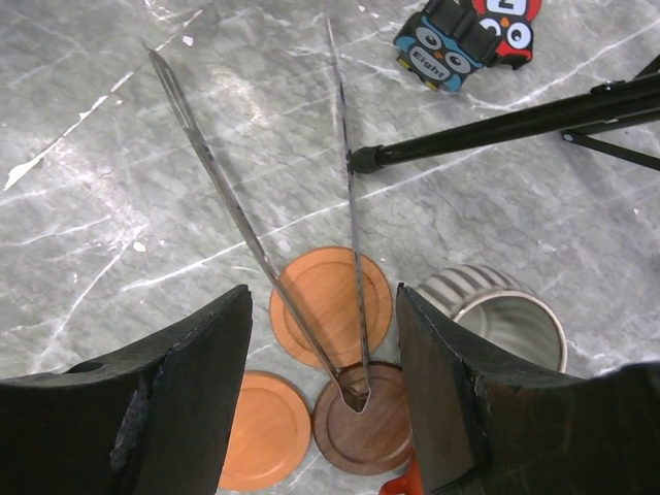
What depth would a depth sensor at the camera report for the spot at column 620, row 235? around 33.3 cm
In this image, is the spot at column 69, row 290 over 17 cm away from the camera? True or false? true
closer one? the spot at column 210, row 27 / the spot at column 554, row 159 the spot at column 210, row 27
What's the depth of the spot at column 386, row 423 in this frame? around 30.8 cm
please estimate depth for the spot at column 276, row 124 around 28.3 cm
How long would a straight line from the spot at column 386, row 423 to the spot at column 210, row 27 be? around 31.0 cm
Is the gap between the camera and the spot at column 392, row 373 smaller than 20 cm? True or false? false
